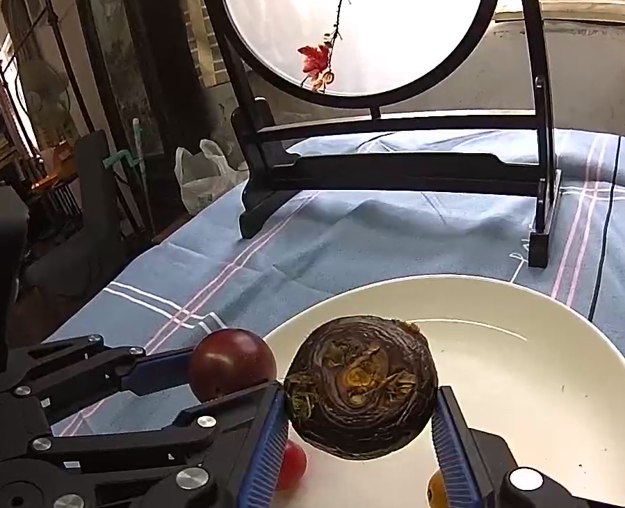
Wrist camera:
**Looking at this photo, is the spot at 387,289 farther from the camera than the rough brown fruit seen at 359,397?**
Yes

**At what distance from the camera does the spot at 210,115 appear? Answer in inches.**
It's roughly 63in from the lens.

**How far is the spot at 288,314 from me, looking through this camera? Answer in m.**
About 0.37m from the camera.

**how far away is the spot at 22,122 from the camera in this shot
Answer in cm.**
Looks like 311cm.

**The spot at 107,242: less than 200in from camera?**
Yes

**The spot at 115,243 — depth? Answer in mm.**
Close to 1912mm.

